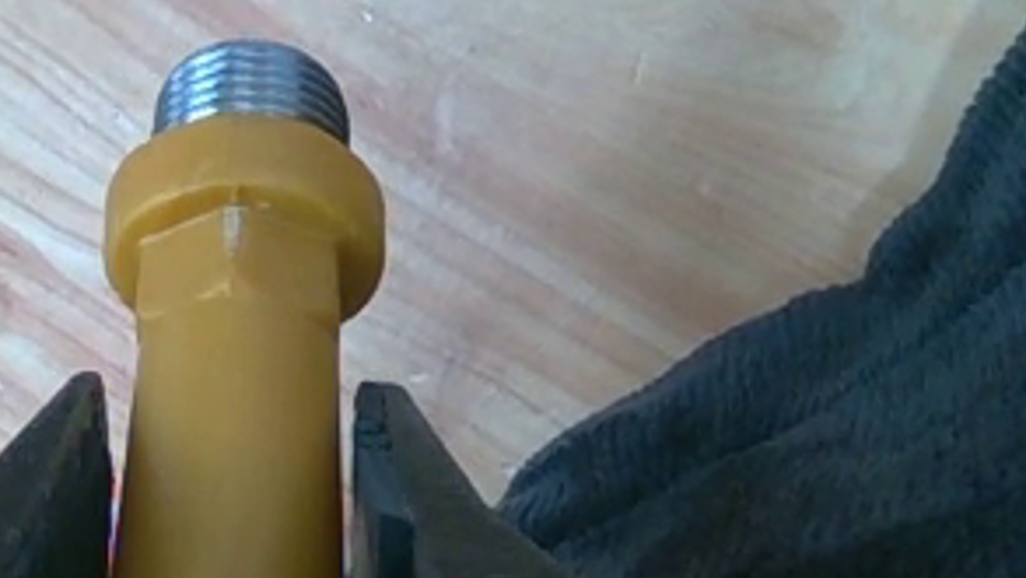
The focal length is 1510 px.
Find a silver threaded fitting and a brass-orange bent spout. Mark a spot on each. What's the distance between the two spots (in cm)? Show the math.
Silver threaded fitting: at (250, 75), depth ≈ 15.1 cm
Brass-orange bent spout: at (239, 222), depth ≈ 13.8 cm
Offset in the image plane ≈ 1.5 cm
Depth offset = 15.1 - 13.8 = 1.3 cm
Distance = √(offset in the image plane² + depth offset²) = √(1.5² + 1.3²) = 2.0 cm
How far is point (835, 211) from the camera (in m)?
0.232
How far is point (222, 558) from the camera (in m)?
0.116
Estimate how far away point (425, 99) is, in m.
0.252
